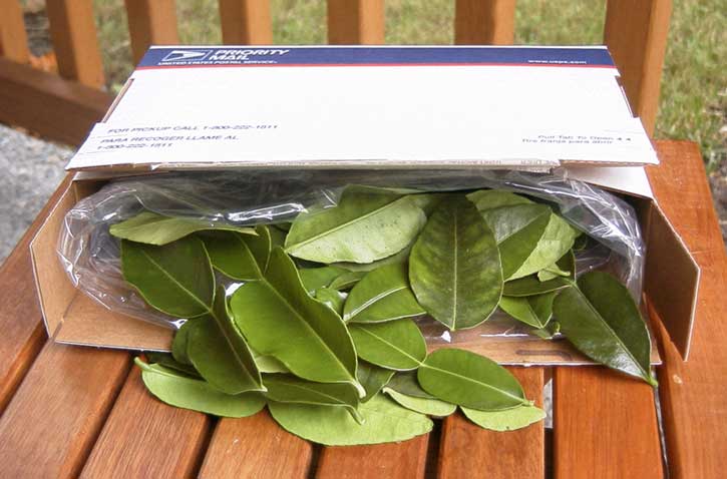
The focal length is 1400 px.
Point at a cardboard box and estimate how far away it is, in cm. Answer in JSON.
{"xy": [371, 137], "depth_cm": 78.3}
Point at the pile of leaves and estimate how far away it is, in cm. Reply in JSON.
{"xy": [367, 306], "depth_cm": 78.6}
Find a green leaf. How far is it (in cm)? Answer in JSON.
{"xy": [346, 426], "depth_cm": 75.3}
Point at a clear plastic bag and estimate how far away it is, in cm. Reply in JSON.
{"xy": [323, 189], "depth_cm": 82.1}
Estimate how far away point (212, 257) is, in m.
0.808
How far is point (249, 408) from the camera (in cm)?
76.6
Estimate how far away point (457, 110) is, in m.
0.826
